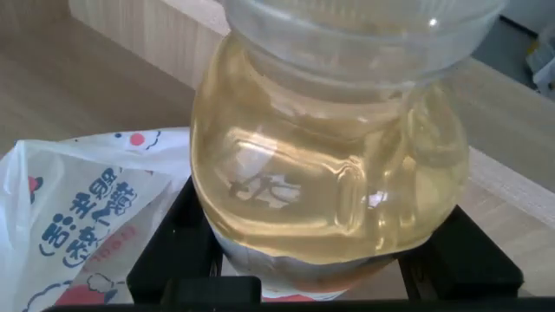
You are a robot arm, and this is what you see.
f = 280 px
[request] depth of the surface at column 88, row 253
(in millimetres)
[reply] About 294 millimetres
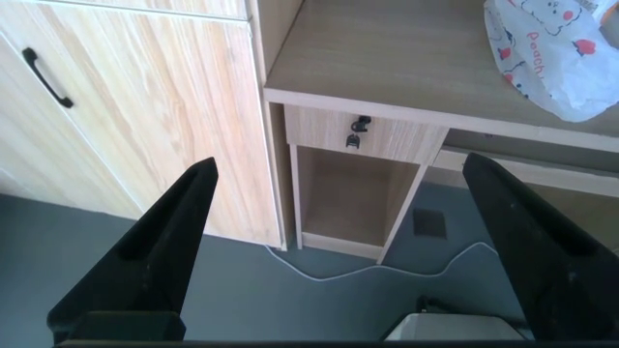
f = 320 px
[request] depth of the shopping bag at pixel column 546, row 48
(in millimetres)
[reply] About 473 millimetres
